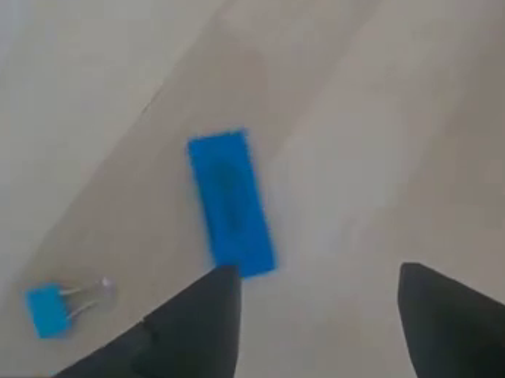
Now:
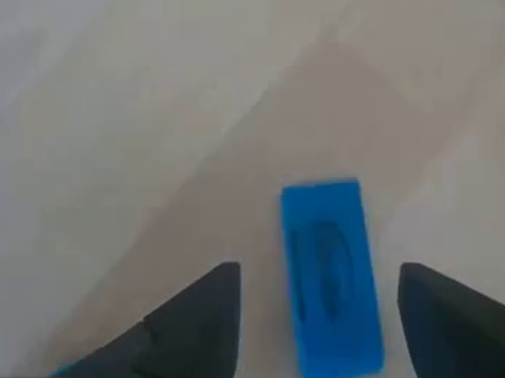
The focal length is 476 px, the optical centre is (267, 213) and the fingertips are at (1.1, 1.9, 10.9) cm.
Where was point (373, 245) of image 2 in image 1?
[259, 178]
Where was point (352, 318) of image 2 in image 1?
[248, 232]
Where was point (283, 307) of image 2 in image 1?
[197, 228]
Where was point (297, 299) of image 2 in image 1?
[207, 222]
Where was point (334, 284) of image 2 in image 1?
[234, 208]
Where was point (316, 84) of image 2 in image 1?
[211, 58]
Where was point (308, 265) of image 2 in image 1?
[210, 195]
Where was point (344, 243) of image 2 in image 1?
[238, 177]
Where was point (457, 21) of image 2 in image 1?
[316, 4]
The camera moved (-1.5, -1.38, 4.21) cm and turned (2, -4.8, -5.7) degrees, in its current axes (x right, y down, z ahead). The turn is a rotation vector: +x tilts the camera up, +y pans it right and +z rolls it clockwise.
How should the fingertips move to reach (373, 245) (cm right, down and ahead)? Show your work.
Same point in image 1: (259, 178)
Lens distortion: small
Corrected for the turn = (259, 178) rotated by (-2, 4.8, 5.7) degrees = (302, 196)
Shift in x = 302 - 373 = -71 px
Pixels from centre = 302 - 267 = 35 px
Depth = (focal length * move right - pixels from centre * move ahead) / shift = (476 * (-1.5) - 35 * 4.21) / (-71) = (-714 - 147.35) / (-71) = -861.35 / (-71) = 12.1 cm
Right of the camera = (x - centre x) * depth / focal length = (373 - 267) * 12.1 / 476 = 2.7 cm
Down from the camera = (y - centre y) * depth / focal length = (245 - 213) * 12.1 / 476 = 0.8 cm
From the fingertips = (right, down, depth) - fingertips = (2.7, 0.8, 12.1) - (1.1, 1.9, 10.9) = (1.6, -1.1, 1.2) cm
Would closing now pinch that exact spot? maybe
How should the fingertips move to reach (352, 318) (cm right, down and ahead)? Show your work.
Same point in image 1: (248, 232)
Lens distortion: small
Corrected for the turn = (248, 232) rotated by (-2, 4.8, 5.7) degrees = (285, 249)
Shift in y = 249 - 318 = -69 px
Pixels from centre = 249 - 213 = 36 px
Depth = (focal length * move down - pixels from centre * move ahead) / shift = (476 * (-1.38) - 36 * 4.21) / (-69) = (-656.88 - 151.56) / (-69) = -808.44 / (-69) = 11.7 cm
Right of the camera = (x - centre x) * depth / focal length = (352 - 267) * 11.7 / 476 = 2.1 cm
Down from the camera = (y - centre y) * depth / focal length = (318 - 213) * 11.7 / 476 = 2.6 cm
From the fingertips = (right, down, depth) - fingertips = (2.1, 2.6, 11.7) - (1.1, 1.9, 10.9) = (1.0, 0.7, 0.8) cm
Would closing now pinch that exact spot? yes
